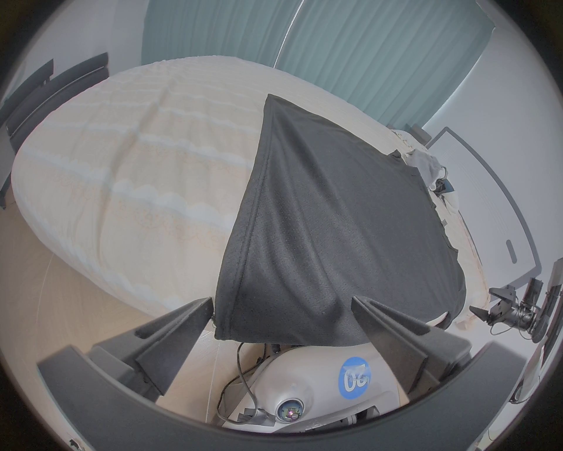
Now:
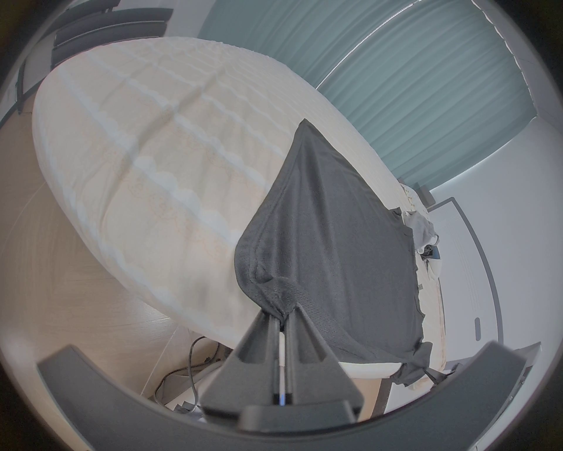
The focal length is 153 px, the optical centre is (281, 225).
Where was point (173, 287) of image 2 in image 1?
[182, 292]
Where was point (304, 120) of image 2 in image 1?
[269, 95]
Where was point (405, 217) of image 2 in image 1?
[406, 158]
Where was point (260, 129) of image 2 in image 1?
[226, 117]
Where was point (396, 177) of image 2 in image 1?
[385, 124]
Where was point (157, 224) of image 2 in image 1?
[148, 235]
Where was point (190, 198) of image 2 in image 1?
[173, 199]
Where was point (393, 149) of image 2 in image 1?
[371, 98]
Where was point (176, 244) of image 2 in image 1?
[171, 247]
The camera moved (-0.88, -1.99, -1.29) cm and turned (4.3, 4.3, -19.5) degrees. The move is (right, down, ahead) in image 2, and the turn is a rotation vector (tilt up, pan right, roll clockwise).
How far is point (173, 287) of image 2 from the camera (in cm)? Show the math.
In image 1: (182, 292)
Lens distortion: too large to triangulate
Depth by eye: about 9.5 cm
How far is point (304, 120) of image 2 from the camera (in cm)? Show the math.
In image 1: (269, 95)
Lens distortion: too large to triangulate
Depth by eye: about 33.3 cm
